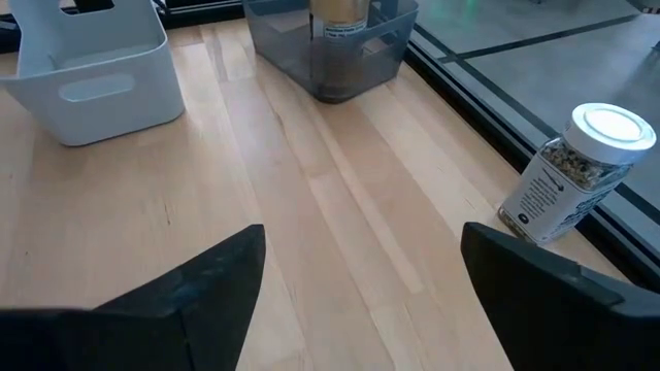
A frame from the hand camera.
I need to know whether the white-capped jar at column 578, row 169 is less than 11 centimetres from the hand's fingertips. Nope.
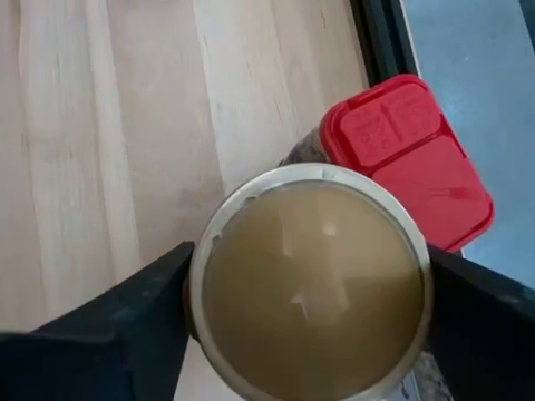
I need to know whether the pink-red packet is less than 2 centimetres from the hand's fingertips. Nope.
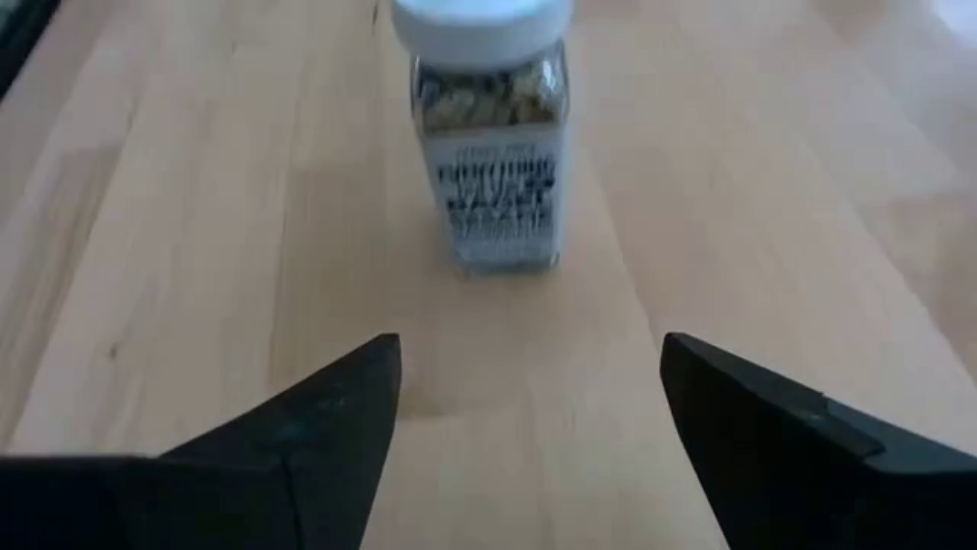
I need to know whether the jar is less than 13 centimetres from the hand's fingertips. Yep.
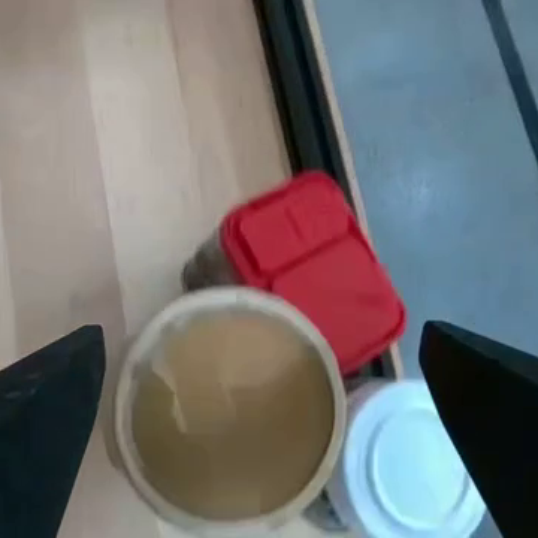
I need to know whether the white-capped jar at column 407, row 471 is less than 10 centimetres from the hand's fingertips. Yep.
